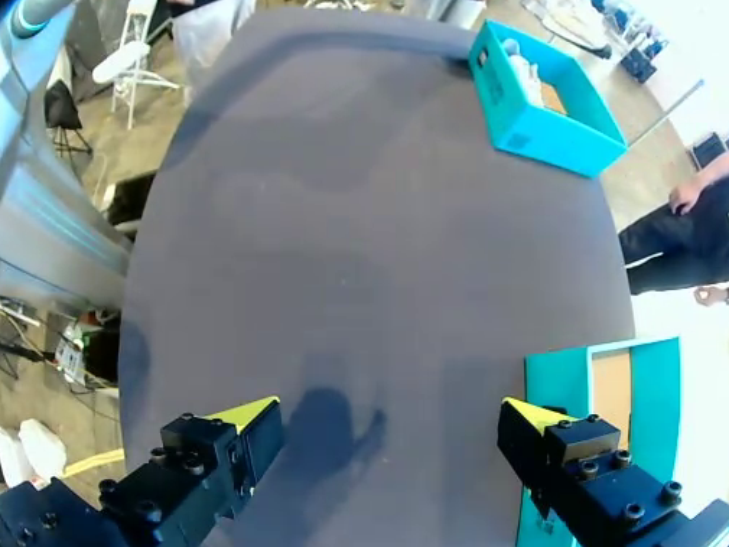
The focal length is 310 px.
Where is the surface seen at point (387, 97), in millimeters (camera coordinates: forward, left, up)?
(551, -40, 364)

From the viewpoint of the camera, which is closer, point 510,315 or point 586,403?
point 586,403

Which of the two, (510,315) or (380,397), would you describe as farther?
(510,315)

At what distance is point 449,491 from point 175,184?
0.666 metres

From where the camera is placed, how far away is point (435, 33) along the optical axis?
0.678m

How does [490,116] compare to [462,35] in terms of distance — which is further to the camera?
[462,35]

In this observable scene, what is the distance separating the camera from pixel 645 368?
386mm

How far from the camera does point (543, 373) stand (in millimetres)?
368

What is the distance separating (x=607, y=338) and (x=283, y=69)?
886 millimetres

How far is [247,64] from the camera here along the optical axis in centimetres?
55.8

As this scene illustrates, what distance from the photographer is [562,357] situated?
33.4 centimetres

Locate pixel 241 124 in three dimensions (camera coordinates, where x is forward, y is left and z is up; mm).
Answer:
(495, 237, 283)

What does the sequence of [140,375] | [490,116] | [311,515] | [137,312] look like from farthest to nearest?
1. [490,116]
2. [137,312]
3. [140,375]
4. [311,515]

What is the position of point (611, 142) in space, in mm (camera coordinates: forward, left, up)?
(433, -502, 289)

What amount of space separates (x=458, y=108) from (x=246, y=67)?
497mm

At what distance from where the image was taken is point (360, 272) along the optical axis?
433 millimetres

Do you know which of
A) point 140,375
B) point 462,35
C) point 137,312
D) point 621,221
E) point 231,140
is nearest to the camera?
point 140,375

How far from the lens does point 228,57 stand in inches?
22.29

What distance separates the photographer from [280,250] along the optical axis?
0.430 metres

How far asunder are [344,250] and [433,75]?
0.500 meters

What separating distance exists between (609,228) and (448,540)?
718mm

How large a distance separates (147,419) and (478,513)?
1.720 ft

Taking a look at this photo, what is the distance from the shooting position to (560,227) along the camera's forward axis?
50.4 cm
